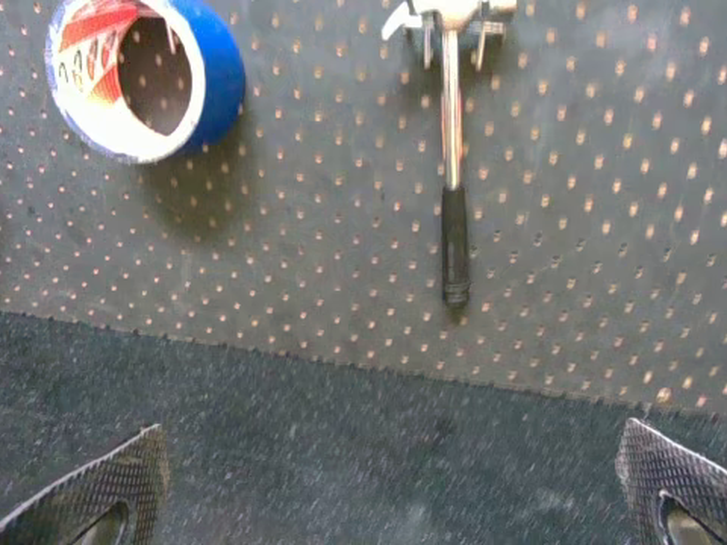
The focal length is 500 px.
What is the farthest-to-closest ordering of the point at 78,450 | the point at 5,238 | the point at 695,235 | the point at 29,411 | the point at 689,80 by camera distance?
the point at 5,238
the point at 29,411
the point at 78,450
the point at 695,235
the point at 689,80

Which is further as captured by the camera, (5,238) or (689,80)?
(5,238)

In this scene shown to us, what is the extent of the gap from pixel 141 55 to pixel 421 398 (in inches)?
11.41

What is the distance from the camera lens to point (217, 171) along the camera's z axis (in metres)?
0.34

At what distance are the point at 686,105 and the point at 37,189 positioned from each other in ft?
1.42

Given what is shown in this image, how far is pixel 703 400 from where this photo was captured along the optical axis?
326 mm

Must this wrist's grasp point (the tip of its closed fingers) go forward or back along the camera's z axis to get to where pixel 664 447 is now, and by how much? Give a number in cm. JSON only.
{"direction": "back", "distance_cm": 1.8}

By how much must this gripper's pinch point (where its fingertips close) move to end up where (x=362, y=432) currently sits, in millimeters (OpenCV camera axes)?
(-7, 74, 227)

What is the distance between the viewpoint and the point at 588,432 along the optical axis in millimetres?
321

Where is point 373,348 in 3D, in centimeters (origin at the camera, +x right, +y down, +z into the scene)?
(0.8, 5.7, 37.0)

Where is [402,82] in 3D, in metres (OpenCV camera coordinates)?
(0.023, -0.110, 0.288)

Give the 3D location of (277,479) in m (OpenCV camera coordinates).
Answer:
(-0.050, 0.123, 0.297)

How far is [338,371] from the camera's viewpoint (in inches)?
14.81

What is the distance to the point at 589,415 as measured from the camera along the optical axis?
1.096 ft

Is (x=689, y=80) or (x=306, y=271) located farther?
(x=306, y=271)

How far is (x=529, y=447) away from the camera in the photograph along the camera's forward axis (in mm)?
312

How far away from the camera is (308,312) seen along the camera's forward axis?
37.0cm

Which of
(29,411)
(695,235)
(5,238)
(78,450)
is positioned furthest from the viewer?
(5,238)

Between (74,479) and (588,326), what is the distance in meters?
0.32

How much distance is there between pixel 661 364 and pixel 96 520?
34.6 cm

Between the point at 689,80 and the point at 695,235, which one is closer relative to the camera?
the point at 689,80

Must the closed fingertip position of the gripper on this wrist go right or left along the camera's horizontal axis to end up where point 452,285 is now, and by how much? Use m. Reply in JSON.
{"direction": "right", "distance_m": 0.053}

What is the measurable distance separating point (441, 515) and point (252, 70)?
0.28m

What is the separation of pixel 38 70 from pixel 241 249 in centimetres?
17.3

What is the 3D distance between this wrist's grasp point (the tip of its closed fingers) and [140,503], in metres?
0.05

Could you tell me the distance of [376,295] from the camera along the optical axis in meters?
0.35

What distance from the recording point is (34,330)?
1.377 feet
